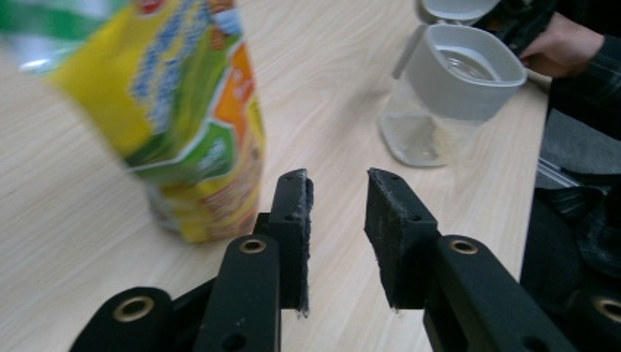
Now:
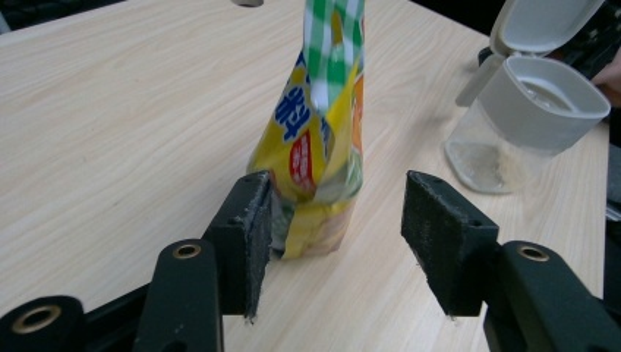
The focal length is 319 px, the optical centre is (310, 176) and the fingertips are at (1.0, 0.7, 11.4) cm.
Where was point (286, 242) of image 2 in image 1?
[180, 225]
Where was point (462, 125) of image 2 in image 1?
[394, 98]
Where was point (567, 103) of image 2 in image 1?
[491, 72]
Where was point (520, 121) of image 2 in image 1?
[441, 92]
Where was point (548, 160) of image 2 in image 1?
[475, 131]
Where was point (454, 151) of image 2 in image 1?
[389, 126]
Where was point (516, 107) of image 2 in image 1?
[436, 79]
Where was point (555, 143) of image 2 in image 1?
[478, 113]
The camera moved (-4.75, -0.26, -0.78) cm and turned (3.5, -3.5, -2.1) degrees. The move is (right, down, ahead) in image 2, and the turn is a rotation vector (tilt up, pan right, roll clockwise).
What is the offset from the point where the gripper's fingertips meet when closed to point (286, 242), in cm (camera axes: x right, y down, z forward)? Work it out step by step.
Match in image 1: (180, 225)
Lens distortion: small
Without the rotation = (180, 225) rotated by (-3.5, 3.5, 2.1) degrees = (199, 239)
Disparity in x = 199 - 286 = -87 px
Pixels from centre = 199 - 310 = -111 px
Depth = (focal length × move right - pixels from centre × move ahead) / disparity = (319 × (-4.75) - (-111) × (-0.78)) / (-87) = (-1515.25 - 86.58) / (-87) = -1601.83 / (-87) = 18.4 cm
Right of the camera = (x - centre x) × depth / focal length = (286 - 310) × 18.4 / 319 = -1.4 cm
Down from the camera = (y - centre y) × depth / focal length = (242 - 176) × 18.4 / 319 = 3.8 cm
Offset = (right, down, depth) - fingertips = (-1.4, 3.8, 18.4) - (1.0, 0.7, 11.4) = (-2.4, 3.1, 7.0) cm
Would the fingertips close on that exact spot? no
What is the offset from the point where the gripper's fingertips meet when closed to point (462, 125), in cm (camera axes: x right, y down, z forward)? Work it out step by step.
Match in image 1: (394, 98)
Lens distortion: small
Without the rotation = (394, 98) rotated by (-3.5, 3.5, 2.1) degrees = (416, 121)
Disparity in x = 416 - 462 = -46 px
Pixels from centre = 416 - 310 = 106 px
Depth = (focal length × move right - pixels from centre × move ahead) / disparity = (319 × (-4.75) - 106 × (-0.78)) / (-46) = (-1515.25 - (-82.68)) / (-46) = -1432.57 / (-46) = 31.1 cm
Right of the camera = (x - centre x) × depth / focal length = (462 - 310) × 31.1 / 319 = 14.8 cm
Down from the camera = (y - centre y) × depth / focal length = (125 - 176) × 31.1 / 319 = -5.0 cm
Offset = (right, down, depth) - fingertips = (14.8, -5.0, 31.1) - (1.0, 0.7, 11.4) = (13.8, -5.7, 19.7) cm
Would the fingertips close on that exact spot? no
